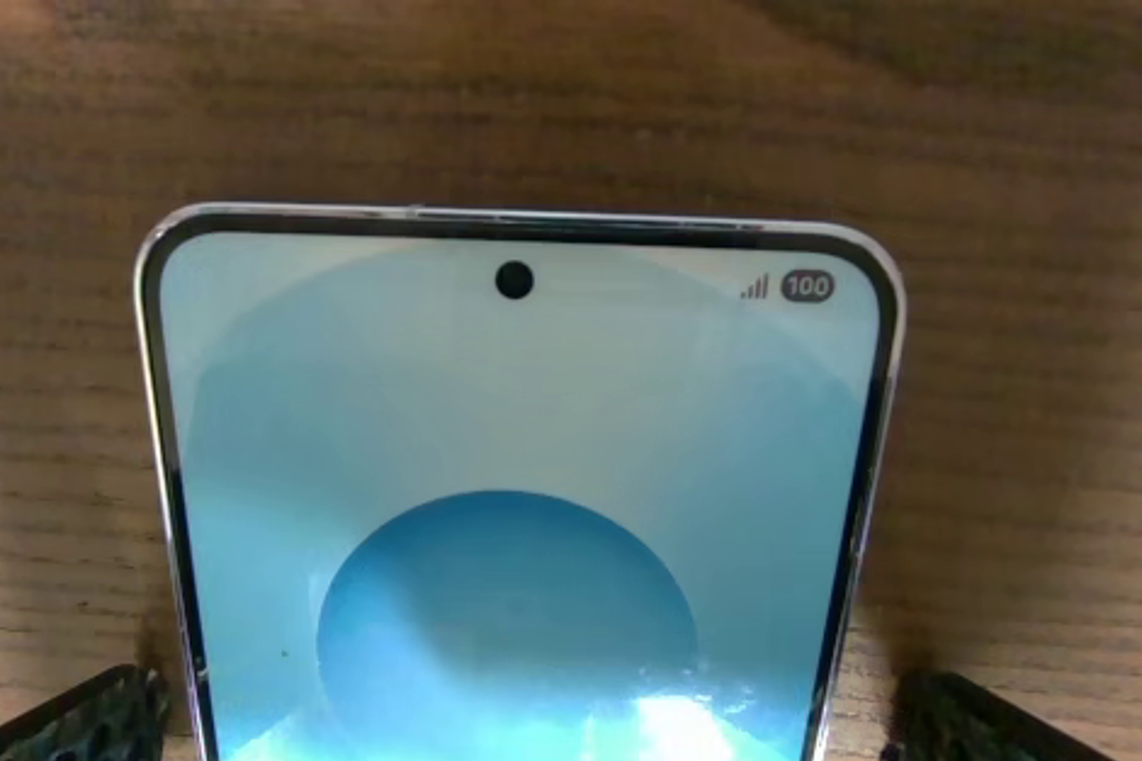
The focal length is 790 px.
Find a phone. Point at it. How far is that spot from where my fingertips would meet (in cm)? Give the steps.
Where the fingertips would meet: pixel (520, 719), depth ≈ 9.5 cm
Phone: pixel (518, 416), depth ≈ 8.1 cm
Forward = object depth - fingertip depth = 8.1 - 9.5 = -1.4 cm
Right of the fingertips ≈ 0.0 cm
Down from the fingertips ≈ -3.6 cm
Distance = √(forward² + right² + down²) = √((-1.4)² + 0.0² + (-3.6)²) = 3.9 cm
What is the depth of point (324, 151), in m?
0.075
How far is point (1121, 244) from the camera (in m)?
0.076
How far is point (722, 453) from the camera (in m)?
0.083
